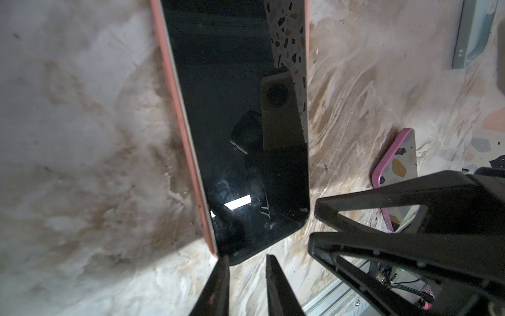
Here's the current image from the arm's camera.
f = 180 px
measured fingertip distance to the phone located at column 234, row 46: 4in.
